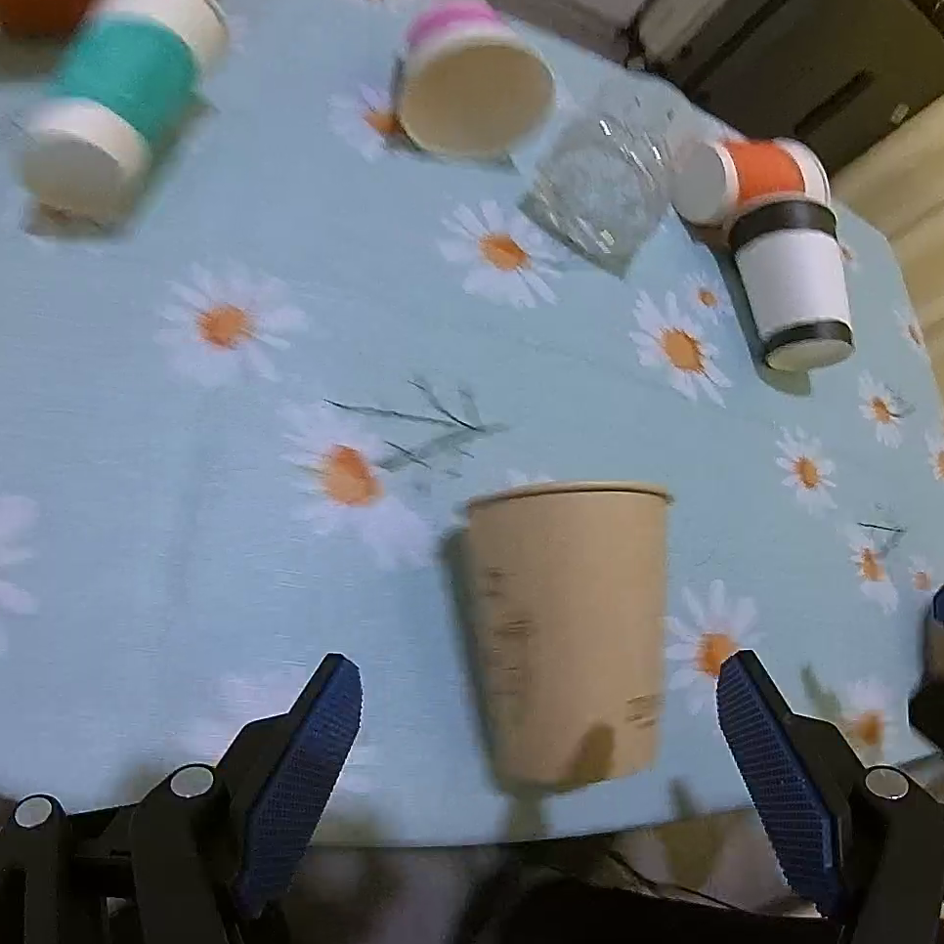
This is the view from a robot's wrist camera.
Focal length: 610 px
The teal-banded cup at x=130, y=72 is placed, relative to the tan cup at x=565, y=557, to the left in this shot.
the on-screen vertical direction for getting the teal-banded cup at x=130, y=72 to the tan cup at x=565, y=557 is down
